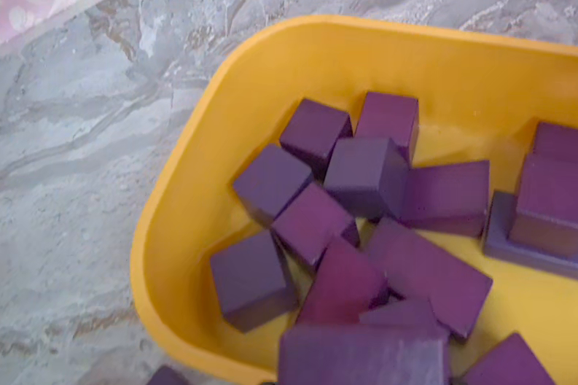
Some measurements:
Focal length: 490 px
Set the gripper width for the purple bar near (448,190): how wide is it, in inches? 1.7 in
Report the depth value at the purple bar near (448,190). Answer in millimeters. 243 mm
